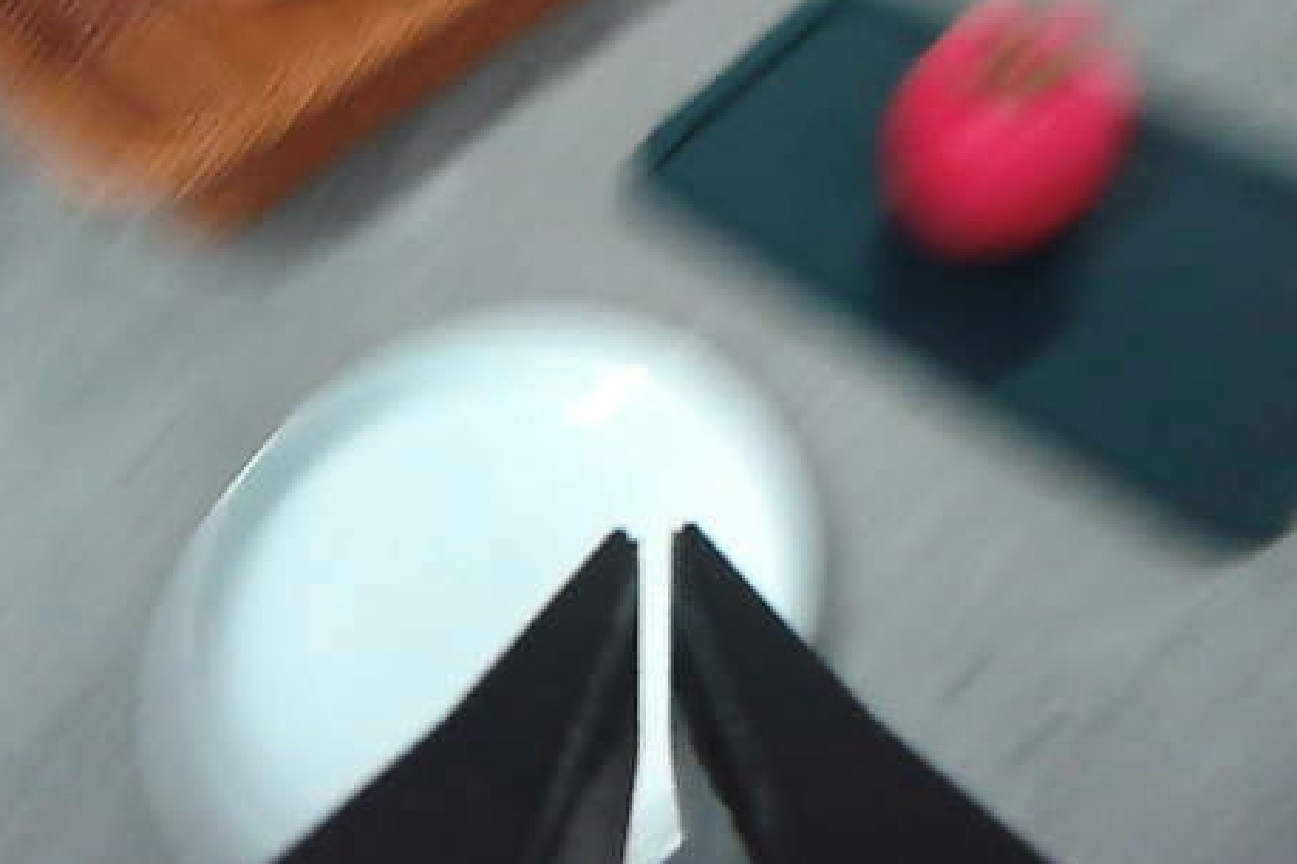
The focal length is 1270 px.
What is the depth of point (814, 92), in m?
0.53
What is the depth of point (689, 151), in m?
0.51
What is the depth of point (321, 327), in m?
0.47
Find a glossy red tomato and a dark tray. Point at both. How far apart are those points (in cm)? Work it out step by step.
Glossy red tomato: pixel (1012, 117), depth ≈ 41.9 cm
Dark tray: pixel (1202, 338), depth ≈ 43.3 cm
Gap in the image plane ≈ 10.0 cm
Depth gap = 43.3 - 41.9 = 1.4 cm
Distance = sqrt(gap in the image plane^2 + depth gap^2) = sqrt(10.0^2 + 1.4^2) = 10.1 cm
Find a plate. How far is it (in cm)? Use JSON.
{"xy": [378, 556], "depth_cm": 39.9}
